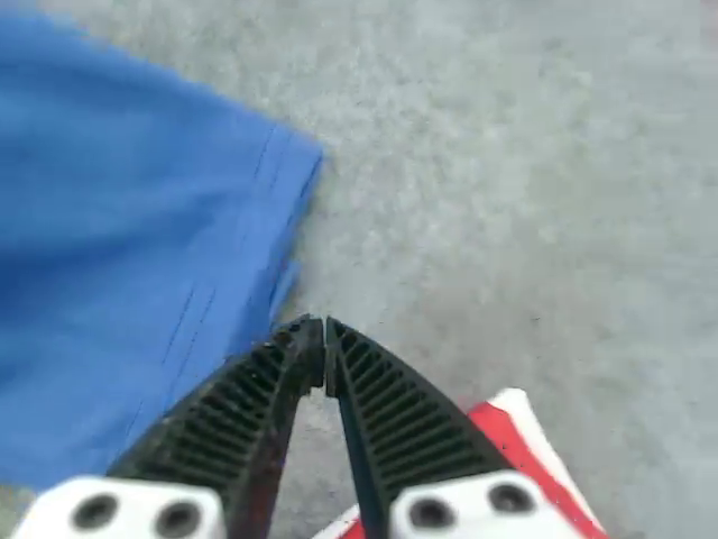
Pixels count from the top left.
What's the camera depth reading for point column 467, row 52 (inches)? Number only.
8.5

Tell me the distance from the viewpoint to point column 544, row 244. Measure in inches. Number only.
9.3

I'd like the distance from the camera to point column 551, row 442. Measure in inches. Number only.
9.8

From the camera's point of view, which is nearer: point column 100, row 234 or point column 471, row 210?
point column 100, row 234

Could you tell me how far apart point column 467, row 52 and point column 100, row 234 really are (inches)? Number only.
6.4

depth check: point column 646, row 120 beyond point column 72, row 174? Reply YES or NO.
YES

